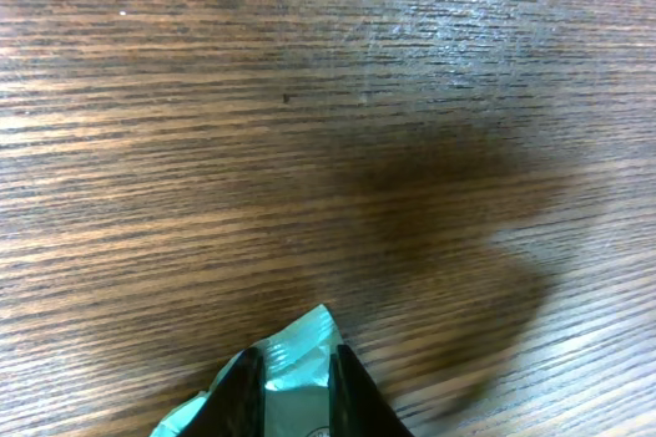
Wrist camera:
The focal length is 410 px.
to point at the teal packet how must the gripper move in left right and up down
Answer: 0.001 m right, 0.004 m up.
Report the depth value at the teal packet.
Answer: 0.096 m.
